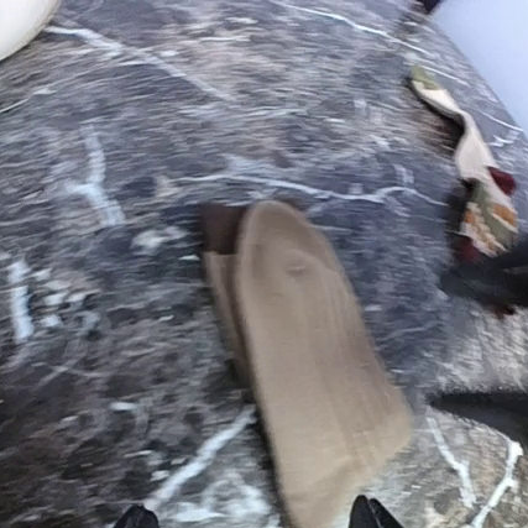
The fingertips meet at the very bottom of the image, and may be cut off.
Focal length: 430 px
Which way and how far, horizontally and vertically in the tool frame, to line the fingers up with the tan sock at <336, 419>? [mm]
43mm to the right, 53mm down

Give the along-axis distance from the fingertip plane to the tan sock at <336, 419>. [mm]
99mm

